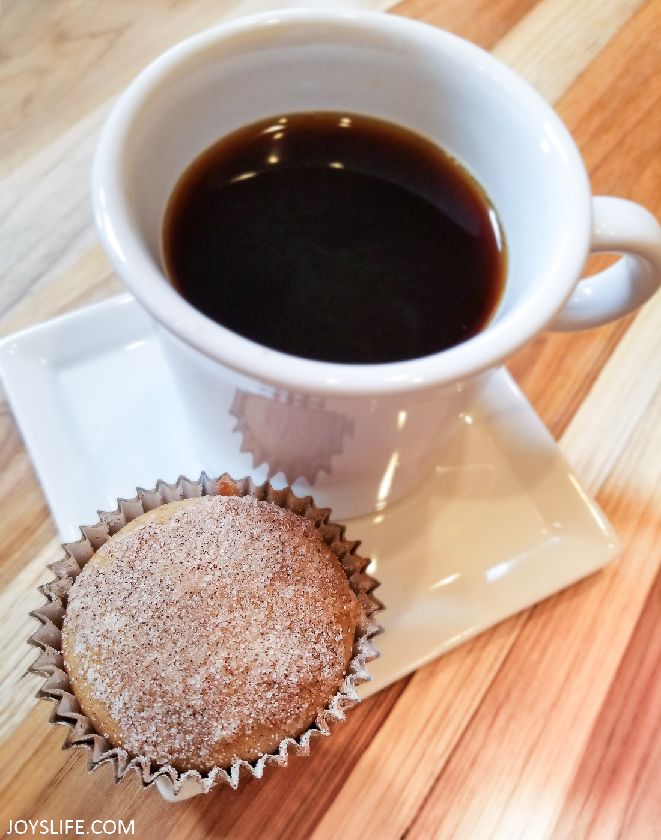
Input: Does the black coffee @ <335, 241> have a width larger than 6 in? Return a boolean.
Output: false
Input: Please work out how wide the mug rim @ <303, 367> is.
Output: 3.3 in
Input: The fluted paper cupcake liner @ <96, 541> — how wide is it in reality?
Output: 2.7 in, roughly.
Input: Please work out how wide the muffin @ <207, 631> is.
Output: 2.6 in wide.
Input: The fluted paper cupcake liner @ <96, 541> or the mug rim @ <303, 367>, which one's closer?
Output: The mug rim, I think.
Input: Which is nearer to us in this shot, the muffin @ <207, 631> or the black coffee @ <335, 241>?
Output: The muffin is nearer.
